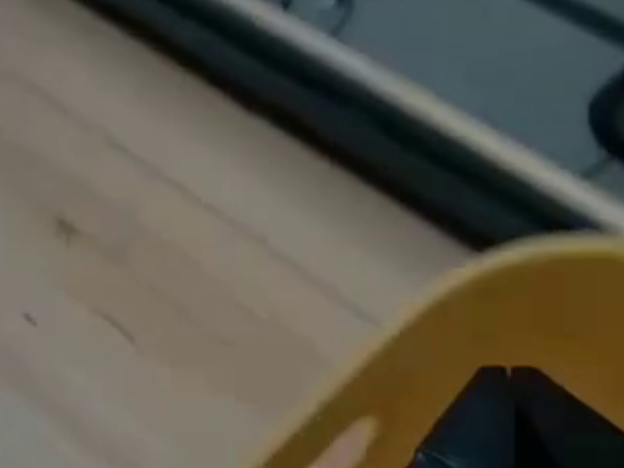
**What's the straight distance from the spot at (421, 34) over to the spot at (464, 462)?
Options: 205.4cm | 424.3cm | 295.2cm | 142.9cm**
142.9cm

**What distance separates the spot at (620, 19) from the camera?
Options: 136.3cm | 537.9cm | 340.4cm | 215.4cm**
136.3cm

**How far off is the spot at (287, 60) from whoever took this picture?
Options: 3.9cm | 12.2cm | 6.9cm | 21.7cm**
21.7cm

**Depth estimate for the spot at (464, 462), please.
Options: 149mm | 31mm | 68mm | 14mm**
68mm

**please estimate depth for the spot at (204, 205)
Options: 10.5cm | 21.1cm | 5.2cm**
21.1cm

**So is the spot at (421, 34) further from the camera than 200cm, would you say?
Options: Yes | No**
No

